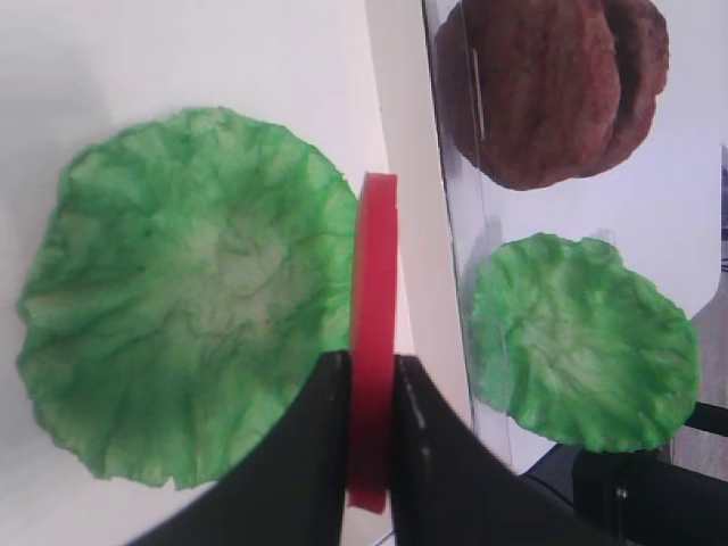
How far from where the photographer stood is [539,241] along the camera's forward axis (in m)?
0.28

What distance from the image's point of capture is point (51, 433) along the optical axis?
147 mm

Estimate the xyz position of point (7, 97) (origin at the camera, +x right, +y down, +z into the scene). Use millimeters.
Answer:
(-98, -41, 154)

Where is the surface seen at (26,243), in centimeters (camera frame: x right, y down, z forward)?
(-9.6, -0.1, 15.9)

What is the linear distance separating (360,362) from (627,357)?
0.21 metres

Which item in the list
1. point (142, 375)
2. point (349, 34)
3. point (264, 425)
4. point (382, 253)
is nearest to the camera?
point (382, 253)

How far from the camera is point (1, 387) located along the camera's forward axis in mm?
157

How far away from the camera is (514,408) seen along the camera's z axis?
1.050ft

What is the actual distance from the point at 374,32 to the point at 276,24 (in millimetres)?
51

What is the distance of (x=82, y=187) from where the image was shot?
0.15m

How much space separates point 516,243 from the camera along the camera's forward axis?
295mm

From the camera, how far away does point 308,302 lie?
0.668 feet

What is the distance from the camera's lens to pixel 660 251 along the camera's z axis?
484 millimetres

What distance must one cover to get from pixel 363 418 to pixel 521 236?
26.4cm

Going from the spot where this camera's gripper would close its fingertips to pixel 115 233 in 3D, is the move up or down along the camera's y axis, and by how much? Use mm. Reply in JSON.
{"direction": "up", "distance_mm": 32}

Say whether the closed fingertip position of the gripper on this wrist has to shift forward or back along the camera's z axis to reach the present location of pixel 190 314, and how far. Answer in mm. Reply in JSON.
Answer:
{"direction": "forward", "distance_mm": 53}

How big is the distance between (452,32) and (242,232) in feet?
0.44

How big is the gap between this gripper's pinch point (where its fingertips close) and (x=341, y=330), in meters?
0.09

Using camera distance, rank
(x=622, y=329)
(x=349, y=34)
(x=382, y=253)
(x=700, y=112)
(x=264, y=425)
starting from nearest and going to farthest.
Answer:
(x=382, y=253) < (x=264, y=425) < (x=349, y=34) < (x=622, y=329) < (x=700, y=112)

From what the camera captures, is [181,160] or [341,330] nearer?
[181,160]

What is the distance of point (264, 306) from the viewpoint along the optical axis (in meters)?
0.19

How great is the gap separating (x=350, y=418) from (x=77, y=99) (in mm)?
128

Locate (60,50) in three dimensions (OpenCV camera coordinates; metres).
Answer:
(-0.087, -0.056, 0.161)

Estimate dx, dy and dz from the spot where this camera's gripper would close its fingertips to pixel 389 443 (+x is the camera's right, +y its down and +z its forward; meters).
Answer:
(0.003, 0.008, -0.019)

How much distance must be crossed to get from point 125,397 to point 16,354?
1.28 inches

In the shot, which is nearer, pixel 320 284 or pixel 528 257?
pixel 320 284
